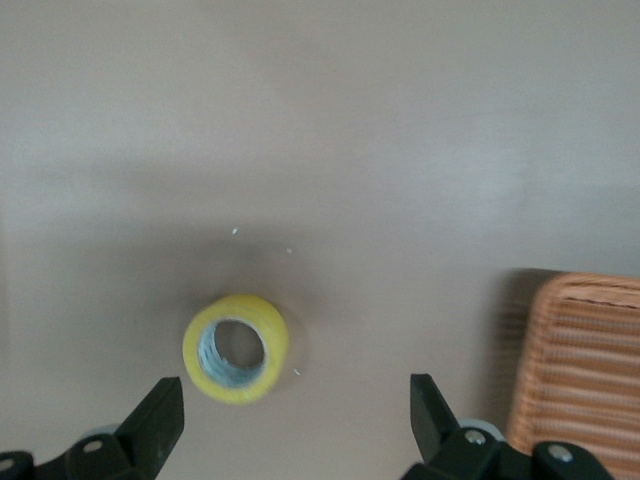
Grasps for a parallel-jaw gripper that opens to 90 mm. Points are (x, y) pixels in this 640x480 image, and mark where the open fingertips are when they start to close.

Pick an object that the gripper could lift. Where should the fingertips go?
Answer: [[255, 356], [284, 378]]

